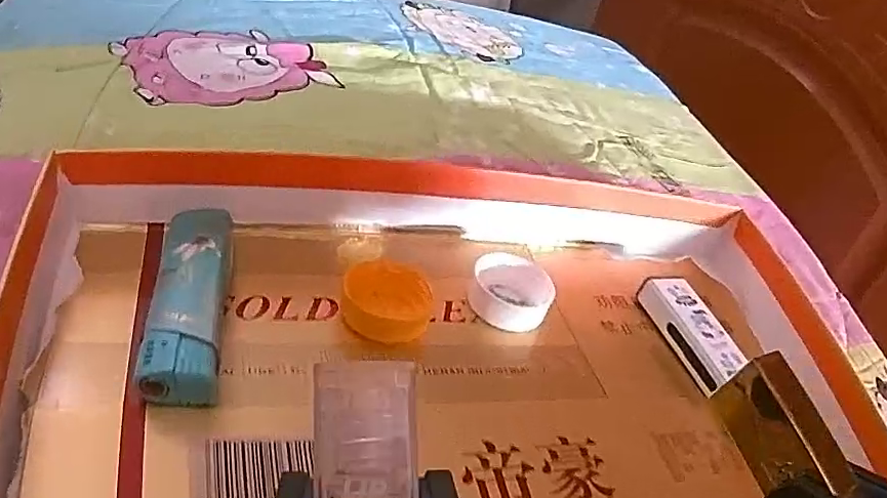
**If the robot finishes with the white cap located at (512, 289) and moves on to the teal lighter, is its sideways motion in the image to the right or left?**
left

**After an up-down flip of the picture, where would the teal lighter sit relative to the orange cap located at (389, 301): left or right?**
left

